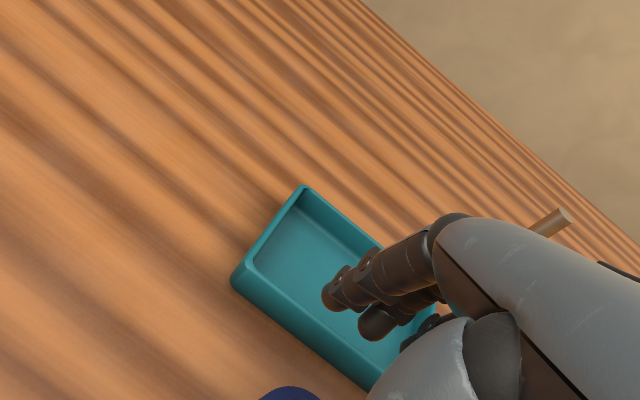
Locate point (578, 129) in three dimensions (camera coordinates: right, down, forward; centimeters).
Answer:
(169.5, -46.2, 288.8)

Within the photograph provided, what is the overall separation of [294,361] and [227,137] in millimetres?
199

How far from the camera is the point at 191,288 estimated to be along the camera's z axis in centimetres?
27.6

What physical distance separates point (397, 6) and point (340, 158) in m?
2.724

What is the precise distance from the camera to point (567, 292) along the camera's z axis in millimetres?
75

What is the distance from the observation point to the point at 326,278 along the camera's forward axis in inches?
13.51

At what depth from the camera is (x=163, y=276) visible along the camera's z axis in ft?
0.887

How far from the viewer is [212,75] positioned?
0.430 meters

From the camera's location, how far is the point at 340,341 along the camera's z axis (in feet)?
0.927

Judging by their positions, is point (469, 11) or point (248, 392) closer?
point (248, 392)

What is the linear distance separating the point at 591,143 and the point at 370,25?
106.12 inches

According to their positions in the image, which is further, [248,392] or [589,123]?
[589,123]

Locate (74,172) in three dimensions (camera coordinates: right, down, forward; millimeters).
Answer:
(-155, -17, 279)

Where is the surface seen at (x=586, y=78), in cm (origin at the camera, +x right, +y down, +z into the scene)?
(164.8, -75.1, 272.4)

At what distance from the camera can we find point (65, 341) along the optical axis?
21.9 cm

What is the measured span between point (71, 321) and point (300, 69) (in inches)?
15.85

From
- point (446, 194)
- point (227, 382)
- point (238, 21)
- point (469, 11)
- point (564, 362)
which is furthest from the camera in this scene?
point (469, 11)

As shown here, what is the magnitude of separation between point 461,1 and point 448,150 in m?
2.469

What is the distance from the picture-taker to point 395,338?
346 millimetres

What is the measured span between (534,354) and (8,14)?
0.405 meters

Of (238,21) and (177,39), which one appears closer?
(177,39)

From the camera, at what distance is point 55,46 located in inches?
13.20

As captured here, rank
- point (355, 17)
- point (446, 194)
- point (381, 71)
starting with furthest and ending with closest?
point (355, 17)
point (381, 71)
point (446, 194)
